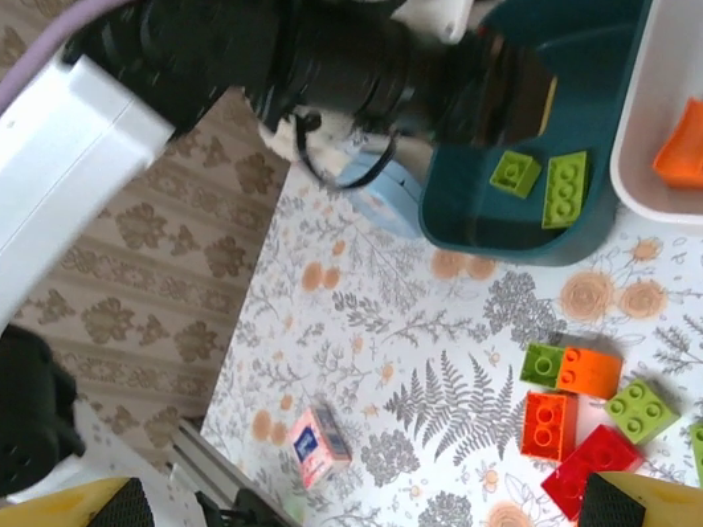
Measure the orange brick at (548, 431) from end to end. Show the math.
Physical span ~ 4.8 cm
Edges: (546, 458), (553, 394)
Span in the image = sqrt((553 - 546)**2 + (458 - 394)**2) = 64 px
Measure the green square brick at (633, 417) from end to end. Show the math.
Physical span ~ 3.3 cm
Edges: (620, 429), (658, 397)
Span in the image = sqrt((658 - 620)**2 + (429 - 397)**2) = 50 px
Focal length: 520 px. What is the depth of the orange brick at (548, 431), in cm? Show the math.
Depth = focal length * physical span / span in the image = 520 * 4.8 / 64 = 39.0 cm
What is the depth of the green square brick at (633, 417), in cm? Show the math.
Depth = focal length * physical span / span in the image = 520 * 3.3 / 50 = 34.3 cm
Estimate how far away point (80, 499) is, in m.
0.080
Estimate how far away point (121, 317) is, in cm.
73.4
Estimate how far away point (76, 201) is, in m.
0.240
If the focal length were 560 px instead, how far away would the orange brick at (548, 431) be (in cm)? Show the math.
Depth = focal length * physical span / span in the image = 560 * 4.8 / 64 = 42.0 cm
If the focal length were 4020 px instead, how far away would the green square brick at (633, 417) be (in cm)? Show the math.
Depth = focal length * physical span / span in the image = 4020 * 3.3 / 50 = 265.3 cm
